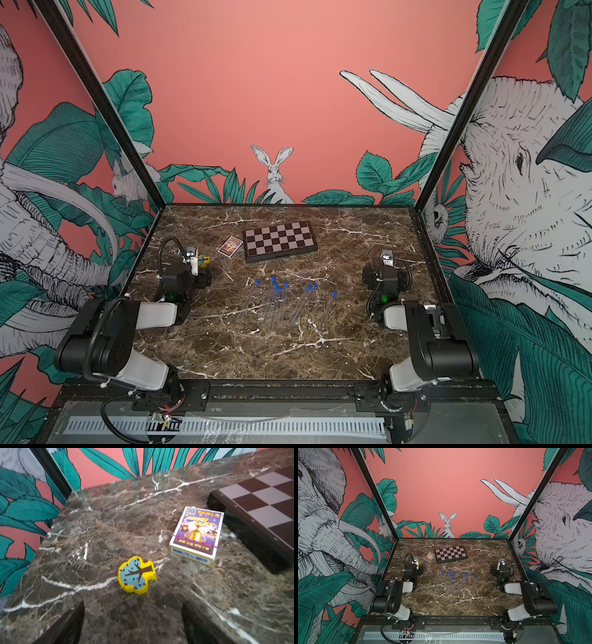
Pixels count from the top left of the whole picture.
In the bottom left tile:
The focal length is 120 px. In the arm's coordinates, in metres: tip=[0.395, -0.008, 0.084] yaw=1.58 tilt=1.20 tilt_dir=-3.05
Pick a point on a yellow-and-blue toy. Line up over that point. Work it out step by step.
Yellow-and-blue toy: at (136, 577)
Spot straight below the gripper: (142, 619)
Offset right in the image ≈ -0.004 m
Offset up in the image ≈ 0.045 m
Image right, in the arm's axes = (cos(yaw), sin(yaw)) = (cos(1.58), sin(1.58)) = (-0.009, 1.000)
Image up, in the arm's axes = (-sin(yaw), cos(yaw)) = (-1.000, -0.009)
Move = offset right × image right + offset up × image up = -0.004 × (-0.009, 1.000) + 0.045 × (-1.000, -0.009) = (-0.045, -0.004) m
New position = tip + move = (0.395, -0.008) + (-0.045, -0.004) = (0.350, -0.012) m
Length of the move = √((-0.045)² + (-0.004)²) = 0.045 m
Lined up to begin with (within 0.02 m)? 0.045 ≥ 0.02, so no
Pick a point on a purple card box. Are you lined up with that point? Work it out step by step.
Purple card box: at (196, 533)
Spot straight below the gripper: (142, 619)
Offset right in the image ≈ 0.093 m
Offset up in the image ≈ 0.098 m
Image right, in the arm's axes = (cos(yaw), sin(yaw)) = (cos(1.58), sin(1.58)) = (-0.009, 1.000)
Image up, in the arm's axes = (-sin(yaw), cos(yaw)) = (-1.000, -0.009)
Move = offset right × image right + offset up × image up = 0.093 × (-0.009, 1.000) + 0.098 × (-1.000, -0.009) = (-0.099, 0.092) m
New position = tip + move = (0.395, -0.008) + (-0.099, 0.092) = (0.296, 0.084) m
Length of the move = √((-0.099)² + 0.092²) = 0.135 m
Lined up (within 0.02 m)? 0.135 ≥ 0.02, so no
